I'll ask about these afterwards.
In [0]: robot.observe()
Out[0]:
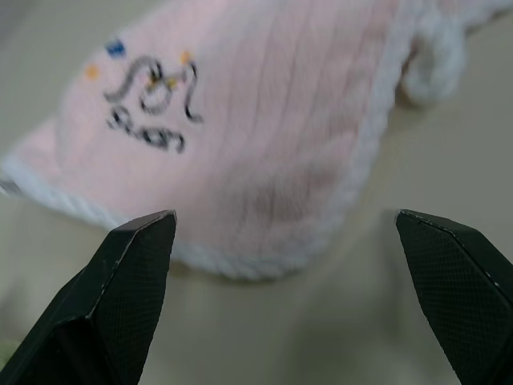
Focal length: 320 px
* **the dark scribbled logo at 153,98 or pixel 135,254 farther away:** the dark scribbled logo at 153,98
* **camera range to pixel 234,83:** 142 mm
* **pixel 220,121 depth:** 144 mm
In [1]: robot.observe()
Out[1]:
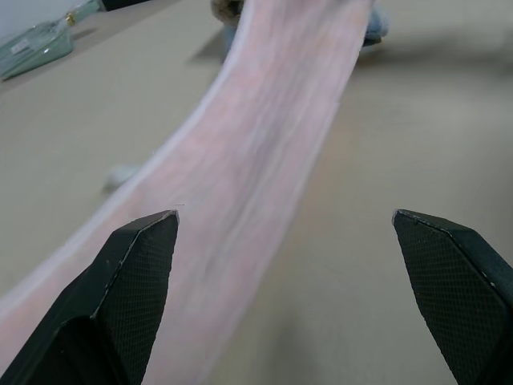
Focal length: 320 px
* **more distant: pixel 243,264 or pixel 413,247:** pixel 243,264
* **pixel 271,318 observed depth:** 143 mm
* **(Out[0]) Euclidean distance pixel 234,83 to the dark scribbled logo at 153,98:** 49 mm
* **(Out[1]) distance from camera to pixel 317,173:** 203 mm
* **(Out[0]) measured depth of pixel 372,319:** 95 mm
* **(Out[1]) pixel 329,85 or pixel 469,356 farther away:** pixel 329,85
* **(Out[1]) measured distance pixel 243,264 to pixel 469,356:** 112 mm
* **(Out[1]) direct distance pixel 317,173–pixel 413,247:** 117 mm
